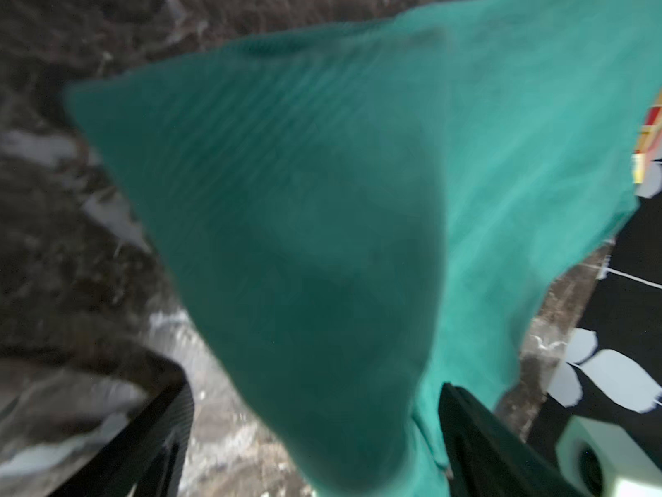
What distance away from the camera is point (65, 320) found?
0.239 ft

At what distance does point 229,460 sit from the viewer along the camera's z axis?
11.9cm

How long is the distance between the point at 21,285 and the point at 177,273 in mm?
34

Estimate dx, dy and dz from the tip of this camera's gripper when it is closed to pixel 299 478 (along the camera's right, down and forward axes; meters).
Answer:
(-0.014, 0.068, 0.056)

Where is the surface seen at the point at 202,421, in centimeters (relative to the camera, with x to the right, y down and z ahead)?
(-4.9, 6.2, 10.6)

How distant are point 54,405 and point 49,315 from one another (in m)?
0.026

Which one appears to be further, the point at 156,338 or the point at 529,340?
the point at 529,340

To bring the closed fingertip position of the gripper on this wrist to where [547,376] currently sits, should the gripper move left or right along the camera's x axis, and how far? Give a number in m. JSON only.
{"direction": "right", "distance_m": 0.353}

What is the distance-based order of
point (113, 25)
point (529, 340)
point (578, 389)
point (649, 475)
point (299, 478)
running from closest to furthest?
1. point (113, 25)
2. point (649, 475)
3. point (299, 478)
4. point (529, 340)
5. point (578, 389)

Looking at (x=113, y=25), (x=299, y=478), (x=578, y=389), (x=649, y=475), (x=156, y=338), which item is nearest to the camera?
(x=113, y=25)

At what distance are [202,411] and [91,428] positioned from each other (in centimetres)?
3.3

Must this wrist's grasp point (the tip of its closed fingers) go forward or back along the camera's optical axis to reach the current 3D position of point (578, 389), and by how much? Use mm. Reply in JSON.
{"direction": "forward", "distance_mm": 436}

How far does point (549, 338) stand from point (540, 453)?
30.4cm

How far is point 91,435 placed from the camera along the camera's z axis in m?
0.085

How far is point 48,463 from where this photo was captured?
0.080 meters

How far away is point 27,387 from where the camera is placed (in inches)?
2.83

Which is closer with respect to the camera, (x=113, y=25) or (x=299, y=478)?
(x=113, y=25)

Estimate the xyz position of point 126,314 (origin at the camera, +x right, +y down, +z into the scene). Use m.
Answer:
(-0.061, 0.018, 0.081)

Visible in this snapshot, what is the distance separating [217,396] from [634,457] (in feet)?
0.562

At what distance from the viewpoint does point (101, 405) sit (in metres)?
0.084

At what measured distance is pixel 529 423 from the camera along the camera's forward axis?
0.485 meters

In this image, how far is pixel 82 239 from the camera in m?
0.070

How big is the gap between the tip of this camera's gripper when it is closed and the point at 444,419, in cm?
4.1

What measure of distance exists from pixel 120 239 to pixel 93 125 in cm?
2.7

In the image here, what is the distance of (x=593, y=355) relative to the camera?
52.5 cm

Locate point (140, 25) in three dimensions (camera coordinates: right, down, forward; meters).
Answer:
(-0.047, -0.051, 0.066)

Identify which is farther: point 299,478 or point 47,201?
point 299,478
